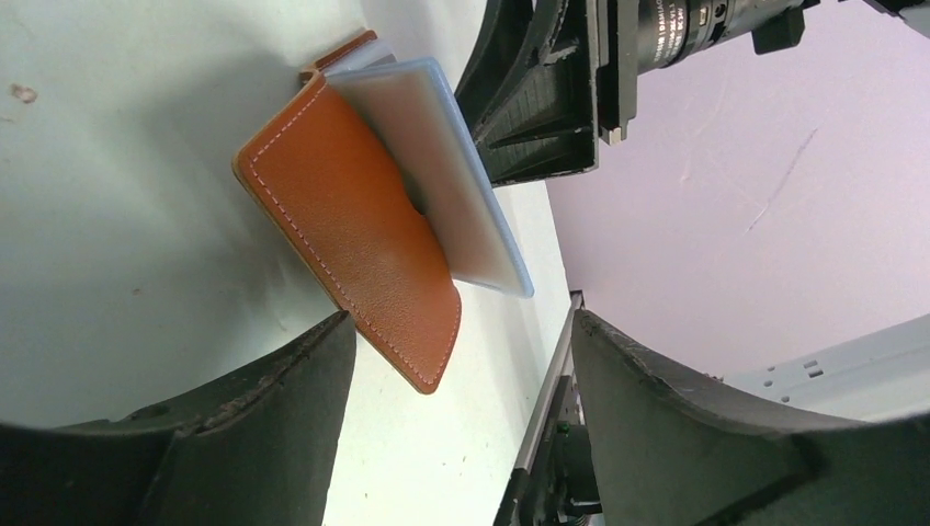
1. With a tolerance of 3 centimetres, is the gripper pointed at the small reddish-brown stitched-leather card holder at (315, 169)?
Nope
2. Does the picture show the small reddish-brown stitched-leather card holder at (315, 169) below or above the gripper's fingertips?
Above
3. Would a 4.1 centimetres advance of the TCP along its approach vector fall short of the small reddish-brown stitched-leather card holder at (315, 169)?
Nope
